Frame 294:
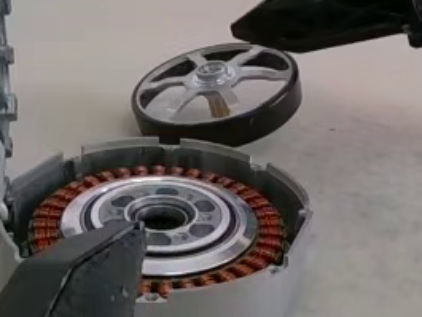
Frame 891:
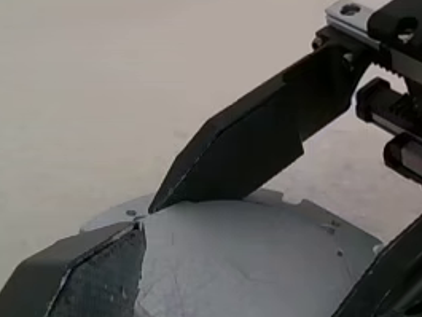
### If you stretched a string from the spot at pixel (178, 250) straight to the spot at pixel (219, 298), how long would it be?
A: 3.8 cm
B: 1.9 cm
B

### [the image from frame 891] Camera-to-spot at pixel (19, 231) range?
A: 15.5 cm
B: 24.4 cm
B

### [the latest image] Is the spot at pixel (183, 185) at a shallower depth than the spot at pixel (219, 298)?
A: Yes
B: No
B

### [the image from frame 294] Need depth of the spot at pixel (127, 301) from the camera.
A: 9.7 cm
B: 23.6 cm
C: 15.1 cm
A

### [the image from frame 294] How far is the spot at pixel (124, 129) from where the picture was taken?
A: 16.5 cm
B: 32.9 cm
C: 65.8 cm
B

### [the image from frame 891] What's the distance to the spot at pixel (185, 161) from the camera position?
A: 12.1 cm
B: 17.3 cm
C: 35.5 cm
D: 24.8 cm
B

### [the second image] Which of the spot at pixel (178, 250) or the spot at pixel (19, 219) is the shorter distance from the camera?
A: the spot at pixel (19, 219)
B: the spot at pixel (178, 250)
B

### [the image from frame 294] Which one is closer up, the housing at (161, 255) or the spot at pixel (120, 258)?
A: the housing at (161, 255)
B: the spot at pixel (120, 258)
B

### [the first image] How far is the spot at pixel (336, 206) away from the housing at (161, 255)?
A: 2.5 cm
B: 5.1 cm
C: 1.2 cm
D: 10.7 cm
D

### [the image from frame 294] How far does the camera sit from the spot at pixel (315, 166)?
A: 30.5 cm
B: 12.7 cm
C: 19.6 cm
A

